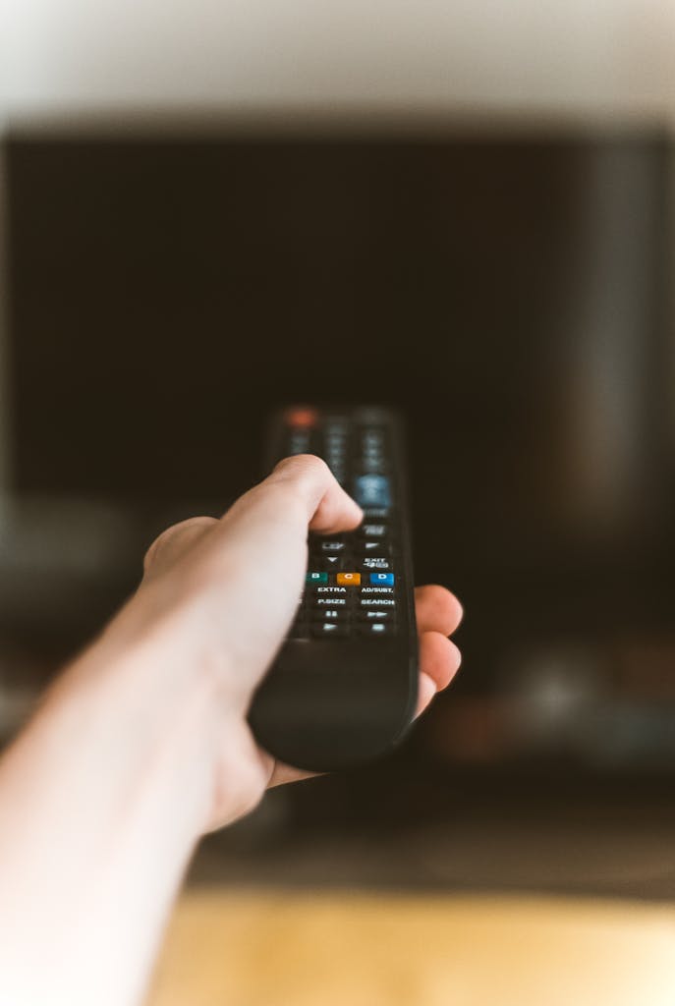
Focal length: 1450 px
1. distance camera the black remote control at (346, 602)
19.1 inches
